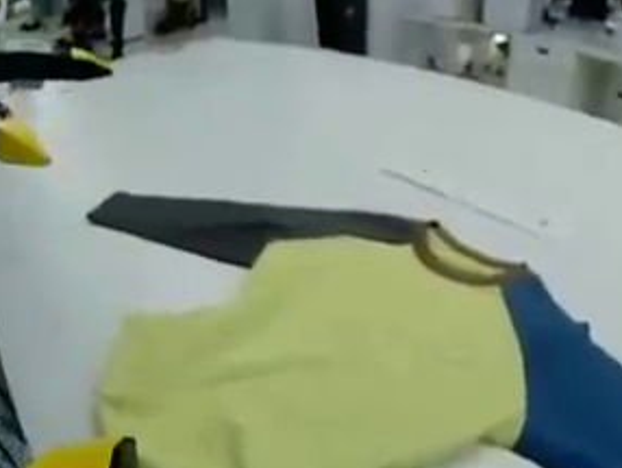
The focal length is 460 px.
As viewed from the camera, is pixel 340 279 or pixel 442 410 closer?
pixel 442 410

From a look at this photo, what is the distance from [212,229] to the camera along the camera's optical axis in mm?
569

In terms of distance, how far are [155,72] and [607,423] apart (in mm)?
1546

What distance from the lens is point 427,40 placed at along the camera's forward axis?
9.664 ft

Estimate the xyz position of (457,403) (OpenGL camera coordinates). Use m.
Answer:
(0.108, -0.130, -0.322)

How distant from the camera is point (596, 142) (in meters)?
0.782

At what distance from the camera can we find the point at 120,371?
0.374 m

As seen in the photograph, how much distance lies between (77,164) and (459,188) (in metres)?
0.687

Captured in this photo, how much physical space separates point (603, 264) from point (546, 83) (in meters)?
2.069

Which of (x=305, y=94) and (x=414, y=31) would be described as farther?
(x=414, y=31)

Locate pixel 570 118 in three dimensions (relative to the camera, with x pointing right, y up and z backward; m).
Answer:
(0.582, 0.271, -0.908)

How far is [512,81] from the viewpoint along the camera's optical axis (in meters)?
2.275

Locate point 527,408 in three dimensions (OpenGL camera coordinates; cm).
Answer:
(16.1, -13.5, -30.7)

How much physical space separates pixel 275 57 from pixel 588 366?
1.406m

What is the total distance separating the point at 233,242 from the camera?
54.1 centimetres

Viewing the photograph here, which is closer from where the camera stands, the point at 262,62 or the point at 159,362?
the point at 159,362

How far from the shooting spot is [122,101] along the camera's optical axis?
1160 millimetres

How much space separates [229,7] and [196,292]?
206.5 cm

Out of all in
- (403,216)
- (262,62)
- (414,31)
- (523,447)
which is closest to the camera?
(523,447)

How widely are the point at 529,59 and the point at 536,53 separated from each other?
0.054m

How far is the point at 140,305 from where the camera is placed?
45.4cm

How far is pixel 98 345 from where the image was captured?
0.407 m

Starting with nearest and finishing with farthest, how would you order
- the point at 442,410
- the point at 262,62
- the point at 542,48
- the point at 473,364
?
1. the point at 442,410
2. the point at 473,364
3. the point at 262,62
4. the point at 542,48
